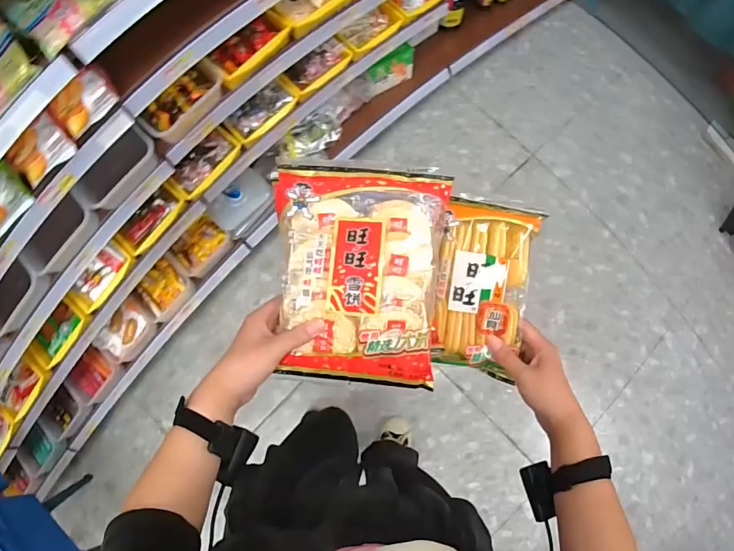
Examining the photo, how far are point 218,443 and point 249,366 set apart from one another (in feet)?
0.285

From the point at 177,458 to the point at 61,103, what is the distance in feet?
1.896

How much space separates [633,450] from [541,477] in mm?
1134

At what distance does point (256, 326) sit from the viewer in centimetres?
50.6

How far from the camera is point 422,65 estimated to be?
151.5cm

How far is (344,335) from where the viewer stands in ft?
1.595

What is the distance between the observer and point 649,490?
1.289 meters

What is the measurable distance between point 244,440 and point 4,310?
2.321ft

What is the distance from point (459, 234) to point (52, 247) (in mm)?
930

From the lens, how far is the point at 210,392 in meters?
0.463

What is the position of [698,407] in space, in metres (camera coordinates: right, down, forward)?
(1.177, 0.416, 1.326)

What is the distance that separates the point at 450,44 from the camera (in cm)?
154.8

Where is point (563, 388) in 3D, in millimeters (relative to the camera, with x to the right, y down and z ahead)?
(222, 121, 489)

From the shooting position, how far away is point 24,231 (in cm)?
67.7

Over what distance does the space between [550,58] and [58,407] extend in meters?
2.131

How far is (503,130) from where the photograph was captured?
5.140ft

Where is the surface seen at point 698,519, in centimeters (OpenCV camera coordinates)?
(123.4, 84.0, 124.8)

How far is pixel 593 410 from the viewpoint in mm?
1365
